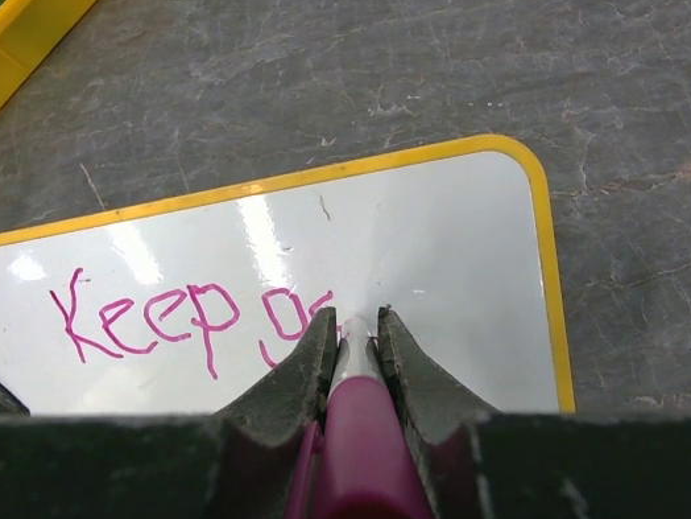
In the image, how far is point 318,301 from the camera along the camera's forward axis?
214mm

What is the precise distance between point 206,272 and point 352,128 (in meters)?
0.21

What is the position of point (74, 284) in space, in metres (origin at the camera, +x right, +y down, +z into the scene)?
(-0.126, 0.012, 0.243)

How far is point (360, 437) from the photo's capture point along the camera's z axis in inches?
3.05

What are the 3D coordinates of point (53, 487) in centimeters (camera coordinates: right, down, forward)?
(-1.8, 1.4, 3.2)

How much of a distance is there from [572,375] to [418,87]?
0.23 metres

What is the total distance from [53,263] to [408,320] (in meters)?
0.17

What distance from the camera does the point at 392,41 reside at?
41.2 cm

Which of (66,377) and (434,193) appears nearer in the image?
(434,193)

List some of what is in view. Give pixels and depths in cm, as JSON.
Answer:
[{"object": "magenta marker", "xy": [361, 472], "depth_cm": 6.8}, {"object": "pink writing", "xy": [157, 318], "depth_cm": 23.7}]

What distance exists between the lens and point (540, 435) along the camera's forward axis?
33mm

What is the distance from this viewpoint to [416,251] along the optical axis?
0.646 feet

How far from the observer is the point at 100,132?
48.6cm

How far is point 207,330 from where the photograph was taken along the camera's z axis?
0.761 feet

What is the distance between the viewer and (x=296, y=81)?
1.411 ft

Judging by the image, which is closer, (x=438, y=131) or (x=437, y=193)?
(x=437, y=193)

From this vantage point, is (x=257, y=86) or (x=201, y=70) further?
(x=201, y=70)

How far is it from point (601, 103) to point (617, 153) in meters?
0.04
